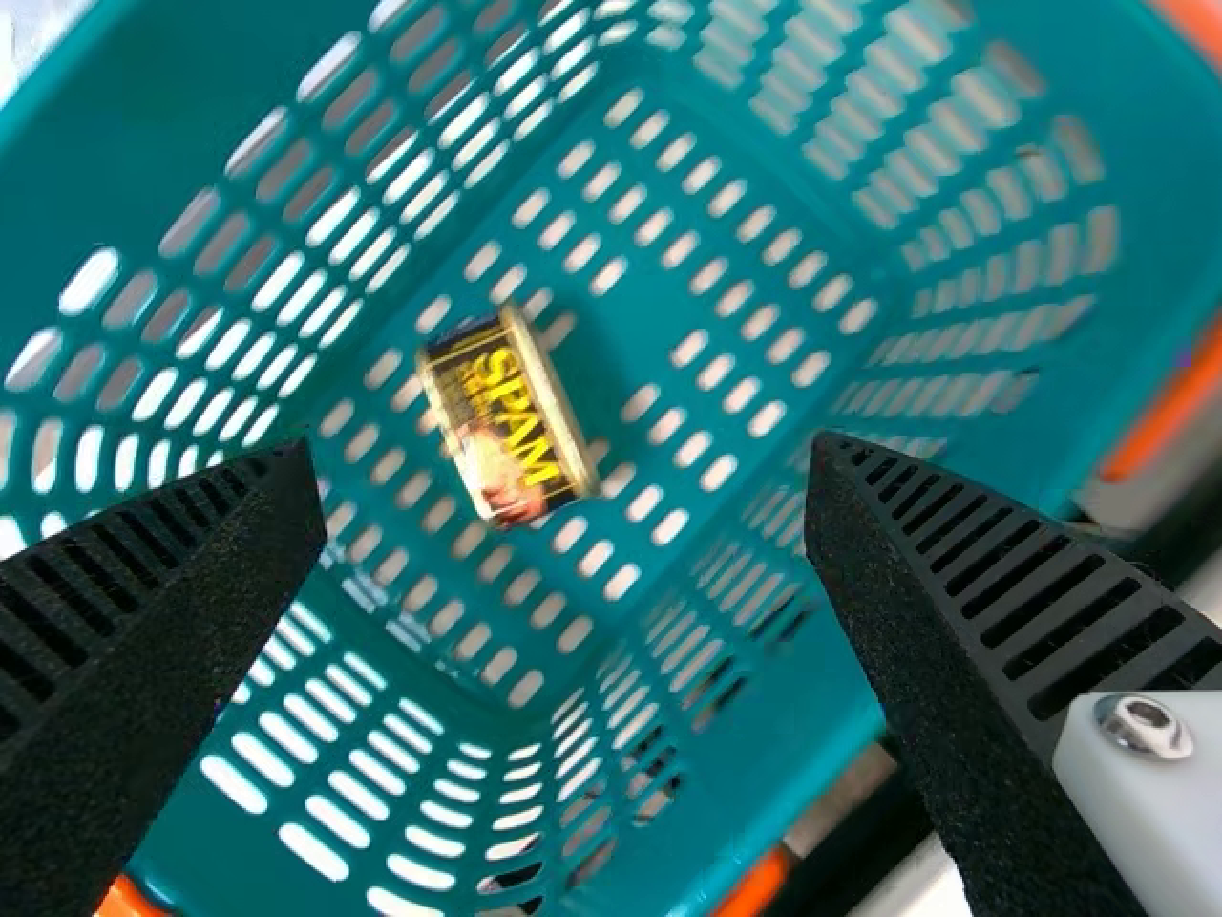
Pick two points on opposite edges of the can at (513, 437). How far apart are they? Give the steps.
Physical size ≈ 8.8 cm
Opposite edges: (462, 330), (548, 509)
Size in the image = √((548 - 462)² + (509 - 330)²) = 199 px
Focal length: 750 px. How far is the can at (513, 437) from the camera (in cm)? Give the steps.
Distance = focal length × physical size / size in the image = 750 × 8.8 / 199 = 33.2 cm
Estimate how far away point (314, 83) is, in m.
0.240
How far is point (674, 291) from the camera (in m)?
0.386
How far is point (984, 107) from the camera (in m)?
0.269
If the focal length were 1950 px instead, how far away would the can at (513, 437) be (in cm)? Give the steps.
Distance = focal length × physical size / size in the image = 1950 × 8.8 / 199 = 86.2 cm
